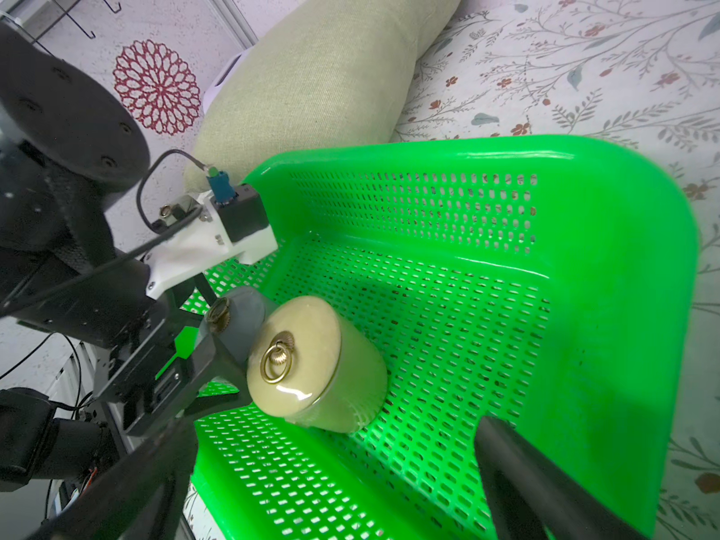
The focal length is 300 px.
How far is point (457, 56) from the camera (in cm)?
43.0
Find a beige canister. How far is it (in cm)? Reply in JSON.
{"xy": [316, 367], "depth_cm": 18.9}
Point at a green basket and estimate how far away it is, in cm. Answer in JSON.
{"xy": [505, 258], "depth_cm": 24.5}
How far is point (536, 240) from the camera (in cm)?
21.8
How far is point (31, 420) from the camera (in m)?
0.34
